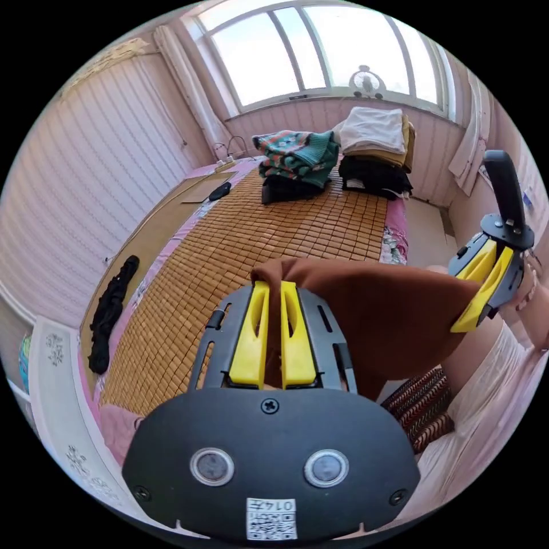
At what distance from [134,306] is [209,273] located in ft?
1.557

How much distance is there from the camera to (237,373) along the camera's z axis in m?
0.061

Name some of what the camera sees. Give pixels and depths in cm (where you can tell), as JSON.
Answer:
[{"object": "brown pants", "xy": [389, 303]}, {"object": "mat", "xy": [257, 246], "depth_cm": 54.8}, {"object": "big window", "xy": [337, 51]}]

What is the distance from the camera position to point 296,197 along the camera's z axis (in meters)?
0.612

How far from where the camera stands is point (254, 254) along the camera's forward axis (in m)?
0.533

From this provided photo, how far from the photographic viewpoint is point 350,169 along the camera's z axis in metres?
0.490

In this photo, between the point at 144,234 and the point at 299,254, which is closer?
the point at 299,254

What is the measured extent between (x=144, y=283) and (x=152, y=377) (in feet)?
1.550

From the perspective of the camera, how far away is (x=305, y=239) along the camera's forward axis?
19.90 inches

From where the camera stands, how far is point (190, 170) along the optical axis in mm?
1393

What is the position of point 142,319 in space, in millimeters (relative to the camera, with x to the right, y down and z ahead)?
(-575, 172, 529)

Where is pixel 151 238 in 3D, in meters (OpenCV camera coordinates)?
(-0.849, -0.275, 0.875)

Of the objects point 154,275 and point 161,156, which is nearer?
point 154,275

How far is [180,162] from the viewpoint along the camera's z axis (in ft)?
4.132

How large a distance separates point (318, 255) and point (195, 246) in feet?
1.727

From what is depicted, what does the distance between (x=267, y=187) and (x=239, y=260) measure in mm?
371

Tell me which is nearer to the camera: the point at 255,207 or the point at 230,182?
the point at 255,207

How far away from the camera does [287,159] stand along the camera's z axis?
50.1 centimetres
